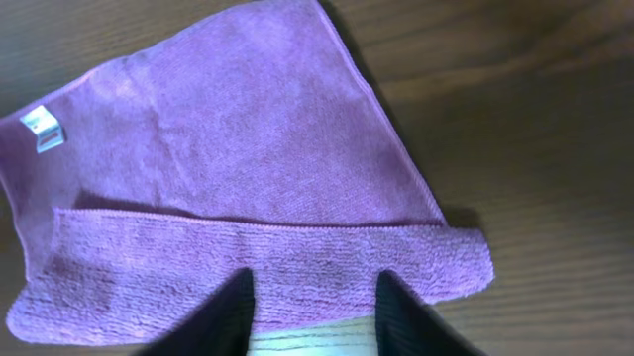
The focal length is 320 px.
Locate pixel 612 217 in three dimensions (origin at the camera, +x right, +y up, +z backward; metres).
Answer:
(0.163, -0.022, -0.174)

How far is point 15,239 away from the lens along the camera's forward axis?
0.864 feet

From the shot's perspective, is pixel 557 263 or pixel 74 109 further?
pixel 74 109

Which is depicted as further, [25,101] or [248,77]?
[25,101]

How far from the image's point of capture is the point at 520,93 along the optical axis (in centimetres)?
19.3

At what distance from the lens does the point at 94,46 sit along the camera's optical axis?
0.901ft

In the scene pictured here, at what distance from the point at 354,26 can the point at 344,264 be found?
0.531ft

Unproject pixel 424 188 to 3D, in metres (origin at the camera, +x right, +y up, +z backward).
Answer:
(0.067, -0.007, -0.195)

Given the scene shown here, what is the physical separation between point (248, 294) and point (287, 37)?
0.192 m

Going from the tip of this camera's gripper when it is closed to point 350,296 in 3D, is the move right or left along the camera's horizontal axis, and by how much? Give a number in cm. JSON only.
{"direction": "right", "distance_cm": 2.2}

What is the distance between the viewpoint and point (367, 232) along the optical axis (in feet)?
0.652

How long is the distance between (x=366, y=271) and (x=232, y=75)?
0.164m

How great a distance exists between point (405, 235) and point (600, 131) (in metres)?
0.125

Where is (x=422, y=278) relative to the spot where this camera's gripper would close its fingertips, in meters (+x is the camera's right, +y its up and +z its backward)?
(0.063, -0.024, -0.090)

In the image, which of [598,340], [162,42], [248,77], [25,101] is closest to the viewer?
[598,340]

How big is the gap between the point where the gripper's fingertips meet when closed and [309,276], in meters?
0.111

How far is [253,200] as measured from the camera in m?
0.218

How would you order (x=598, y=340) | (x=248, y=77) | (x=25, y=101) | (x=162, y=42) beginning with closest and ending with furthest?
(x=598, y=340) → (x=248, y=77) → (x=162, y=42) → (x=25, y=101)

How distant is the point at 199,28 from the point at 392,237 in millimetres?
209

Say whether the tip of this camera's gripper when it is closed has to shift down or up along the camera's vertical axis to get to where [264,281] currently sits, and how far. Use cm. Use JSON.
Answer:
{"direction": "down", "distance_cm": 3.3}

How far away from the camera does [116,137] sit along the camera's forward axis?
250 mm

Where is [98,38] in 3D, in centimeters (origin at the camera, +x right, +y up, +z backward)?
(-18.6, 12.0, -27.5)

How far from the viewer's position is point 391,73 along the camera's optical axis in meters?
0.213

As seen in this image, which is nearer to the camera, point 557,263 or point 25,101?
point 557,263

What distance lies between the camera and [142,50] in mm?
259

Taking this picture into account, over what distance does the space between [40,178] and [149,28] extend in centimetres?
15.3

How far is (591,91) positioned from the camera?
0.607 ft
